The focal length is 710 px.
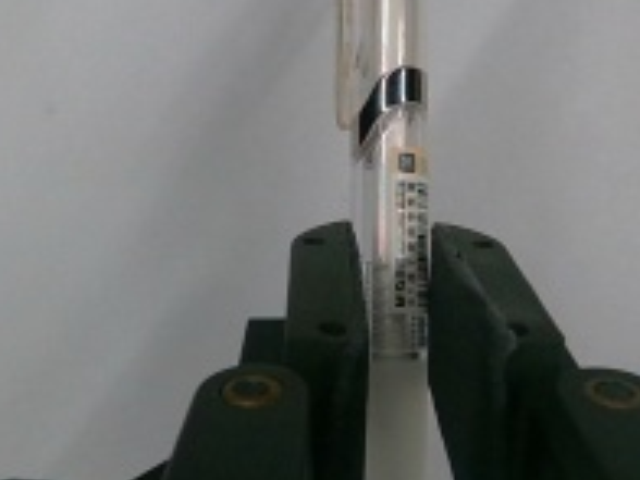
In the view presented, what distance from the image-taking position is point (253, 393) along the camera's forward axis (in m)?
0.075

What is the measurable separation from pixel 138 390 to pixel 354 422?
0.103 metres

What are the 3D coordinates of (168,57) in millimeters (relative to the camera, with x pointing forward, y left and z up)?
(187, 39, 47)

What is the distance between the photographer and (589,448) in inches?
2.58

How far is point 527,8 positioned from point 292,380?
5.60 inches

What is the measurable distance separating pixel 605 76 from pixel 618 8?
0.019 m

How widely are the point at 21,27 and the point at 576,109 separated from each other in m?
0.145

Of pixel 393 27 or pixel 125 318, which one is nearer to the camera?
pixel 393 27

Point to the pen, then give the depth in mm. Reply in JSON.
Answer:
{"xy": [393, 249], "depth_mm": 102}

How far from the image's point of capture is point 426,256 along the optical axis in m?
0.104

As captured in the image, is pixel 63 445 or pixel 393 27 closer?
pixel 393 27

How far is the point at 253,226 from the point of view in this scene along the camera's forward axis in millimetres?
178

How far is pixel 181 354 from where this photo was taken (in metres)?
0.173

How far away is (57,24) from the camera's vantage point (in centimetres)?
19.1

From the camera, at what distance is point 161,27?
18.9cm

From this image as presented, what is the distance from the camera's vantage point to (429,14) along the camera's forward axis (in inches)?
7.28

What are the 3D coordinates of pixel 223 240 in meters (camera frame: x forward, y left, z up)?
(0.177, 0.024, 0.000)

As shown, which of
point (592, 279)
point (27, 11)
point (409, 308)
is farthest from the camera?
point (27, 11)
